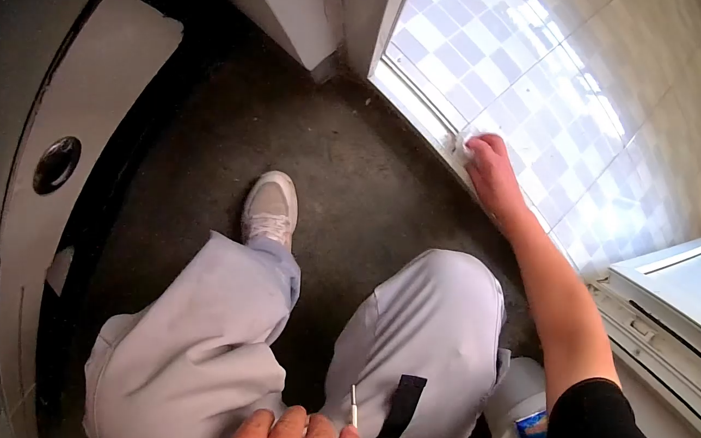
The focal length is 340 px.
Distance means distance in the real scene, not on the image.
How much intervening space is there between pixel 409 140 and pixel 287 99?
23.8 centimetres

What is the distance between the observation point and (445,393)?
316 millimetres

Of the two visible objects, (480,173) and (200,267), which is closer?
(200,267)

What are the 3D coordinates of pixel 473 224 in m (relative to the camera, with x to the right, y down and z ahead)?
(0.243, 0.010, 0.639)

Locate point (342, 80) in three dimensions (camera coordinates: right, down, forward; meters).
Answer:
(-0.021, -0.251, 0.575)

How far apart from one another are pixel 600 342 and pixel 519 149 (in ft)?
1.423

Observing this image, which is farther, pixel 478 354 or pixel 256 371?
pixel 478 354

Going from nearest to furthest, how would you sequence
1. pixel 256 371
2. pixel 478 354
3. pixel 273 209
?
pixel 256 371
pixel 478 354
pixel 273 209

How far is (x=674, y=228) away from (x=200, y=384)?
1160 millimetres

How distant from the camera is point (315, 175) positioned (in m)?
0.610

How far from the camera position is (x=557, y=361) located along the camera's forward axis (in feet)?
1.021

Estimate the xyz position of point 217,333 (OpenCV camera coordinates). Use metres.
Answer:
(-0.103, 0.083, 0.229)

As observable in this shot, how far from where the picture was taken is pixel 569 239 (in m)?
0.637

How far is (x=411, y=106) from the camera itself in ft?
1.752

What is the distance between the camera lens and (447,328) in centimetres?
33.2

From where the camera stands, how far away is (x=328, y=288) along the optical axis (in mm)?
666

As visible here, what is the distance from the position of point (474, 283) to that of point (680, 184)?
87.4 centimetres

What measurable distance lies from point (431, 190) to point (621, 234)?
53.6 cm

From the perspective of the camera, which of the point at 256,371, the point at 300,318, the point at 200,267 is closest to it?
the point at 256,371

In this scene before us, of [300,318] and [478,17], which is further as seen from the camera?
[300,318]

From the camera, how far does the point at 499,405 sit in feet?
1.933

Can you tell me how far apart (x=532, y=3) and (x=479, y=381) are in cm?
72.3

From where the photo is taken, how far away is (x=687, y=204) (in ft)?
2.080
